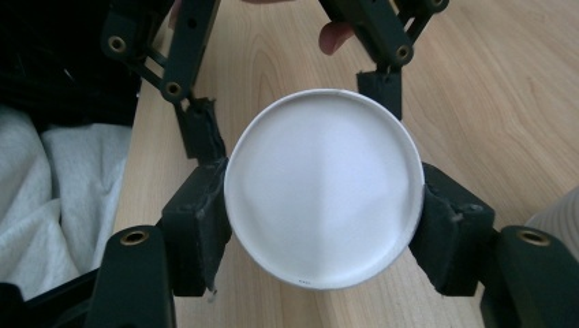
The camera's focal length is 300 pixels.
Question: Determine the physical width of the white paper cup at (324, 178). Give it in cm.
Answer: Looks like 5.4 cm.

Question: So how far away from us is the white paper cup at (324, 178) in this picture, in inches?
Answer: Roughly 3.3 in.

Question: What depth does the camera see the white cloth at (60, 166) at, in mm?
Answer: It's about 250 mm away.

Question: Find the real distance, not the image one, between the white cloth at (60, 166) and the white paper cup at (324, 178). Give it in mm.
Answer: Straight line: 263 mm.

